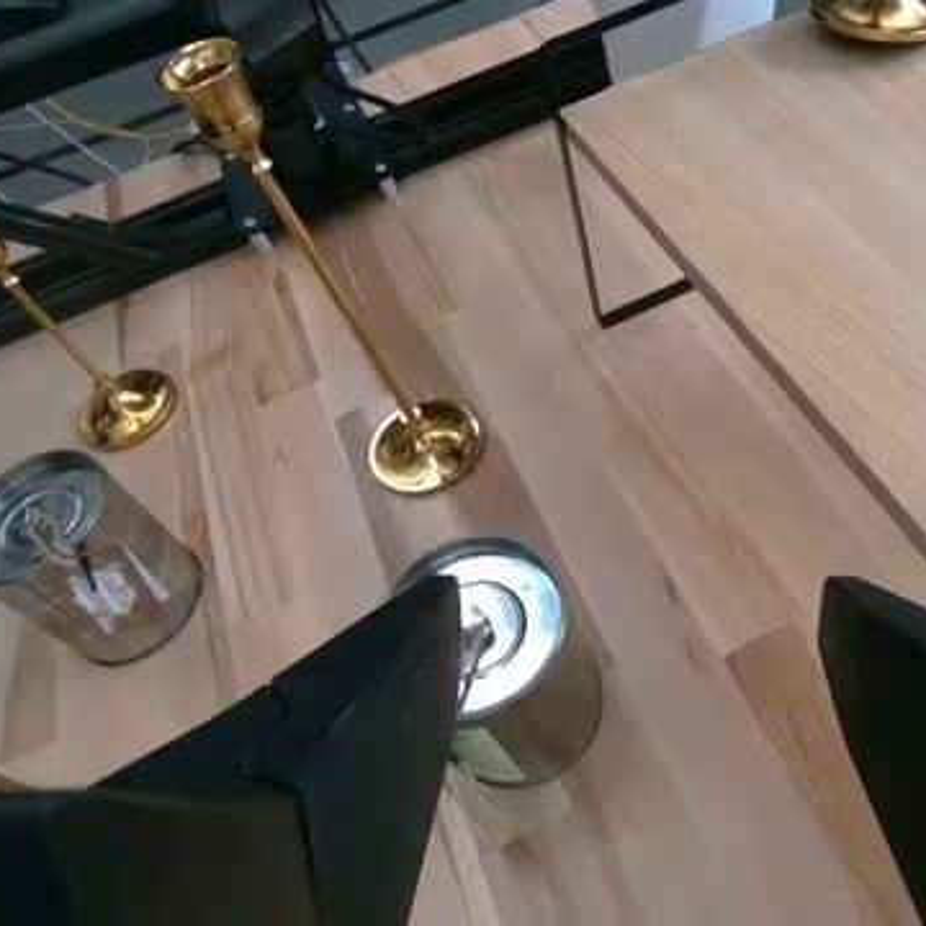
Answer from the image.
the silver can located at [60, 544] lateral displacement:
left by 0.250 meters
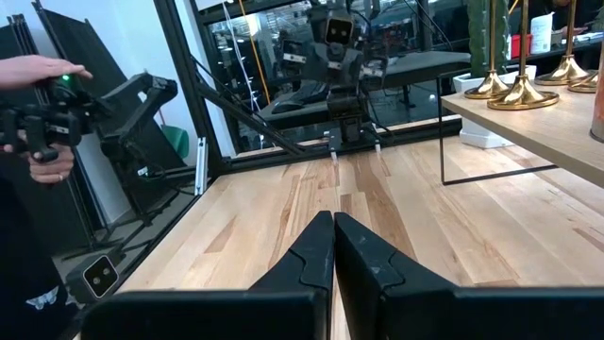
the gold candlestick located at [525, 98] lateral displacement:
right by 0.230 meters
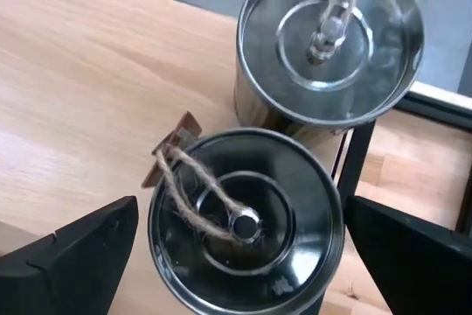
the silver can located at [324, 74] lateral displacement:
right by 0.033 meters
